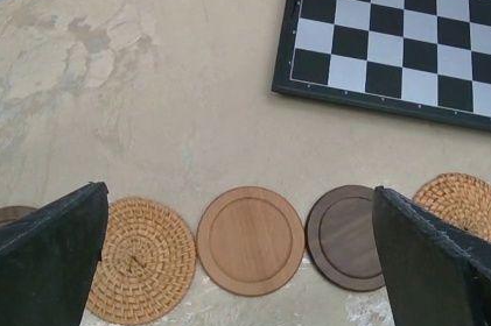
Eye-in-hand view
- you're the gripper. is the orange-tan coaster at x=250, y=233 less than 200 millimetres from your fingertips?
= no
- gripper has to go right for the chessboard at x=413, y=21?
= yes
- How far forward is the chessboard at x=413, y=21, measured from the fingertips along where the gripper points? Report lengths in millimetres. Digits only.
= 305
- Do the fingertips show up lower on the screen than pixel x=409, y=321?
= no
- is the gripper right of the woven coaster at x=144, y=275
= yes
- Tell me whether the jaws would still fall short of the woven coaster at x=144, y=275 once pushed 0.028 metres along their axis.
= yes
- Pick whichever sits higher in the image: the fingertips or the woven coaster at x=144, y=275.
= the fingertips
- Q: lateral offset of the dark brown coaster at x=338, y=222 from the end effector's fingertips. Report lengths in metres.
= 0.073 to the right
